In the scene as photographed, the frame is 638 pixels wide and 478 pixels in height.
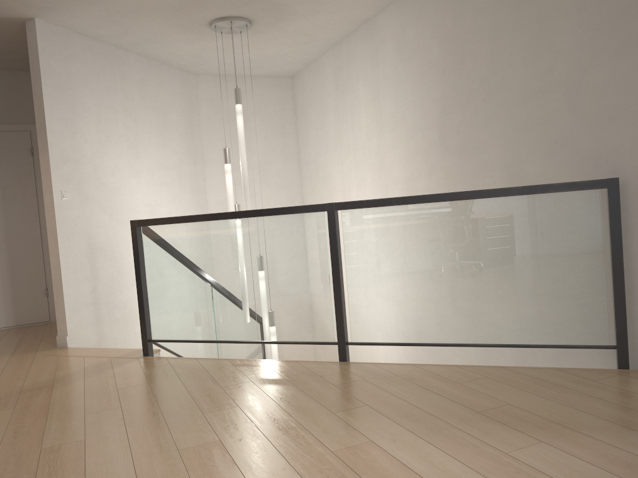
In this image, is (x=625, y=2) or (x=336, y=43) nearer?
(x=625, y=2)

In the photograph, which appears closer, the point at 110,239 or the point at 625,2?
the point at 625,2

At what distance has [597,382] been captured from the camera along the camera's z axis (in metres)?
2.73

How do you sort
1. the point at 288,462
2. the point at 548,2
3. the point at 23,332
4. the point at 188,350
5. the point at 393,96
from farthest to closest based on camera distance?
the point at 23,332 > the point at 393,96 > the point at 188,350 > the point at 548,2 > the point at 288,462

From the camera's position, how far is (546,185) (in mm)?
2964

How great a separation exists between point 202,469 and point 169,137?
178 inches

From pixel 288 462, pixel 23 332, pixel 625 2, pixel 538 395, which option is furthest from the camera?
pixel 23 332

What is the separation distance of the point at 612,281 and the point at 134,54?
15.7ft

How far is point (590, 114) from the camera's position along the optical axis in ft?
10.0

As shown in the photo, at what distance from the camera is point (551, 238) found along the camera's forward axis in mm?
2996

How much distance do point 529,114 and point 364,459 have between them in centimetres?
241

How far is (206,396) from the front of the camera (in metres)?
3.00

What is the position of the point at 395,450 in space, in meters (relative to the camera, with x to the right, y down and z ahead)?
(0.30, 0.82, 2.15)

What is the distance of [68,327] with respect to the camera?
4.60 meters

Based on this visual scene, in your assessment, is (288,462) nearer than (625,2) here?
Yes

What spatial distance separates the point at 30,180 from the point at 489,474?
18.3ft

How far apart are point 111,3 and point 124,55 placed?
3.80 feet

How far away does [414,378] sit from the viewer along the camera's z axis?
302 cm

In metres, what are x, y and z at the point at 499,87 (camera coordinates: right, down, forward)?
(1.20, -1.01, 3.68)

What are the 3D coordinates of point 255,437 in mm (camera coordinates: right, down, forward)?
(-276, 859, 2391)

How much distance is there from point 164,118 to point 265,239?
2.95 m

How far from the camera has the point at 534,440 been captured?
2.14m

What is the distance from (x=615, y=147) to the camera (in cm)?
293
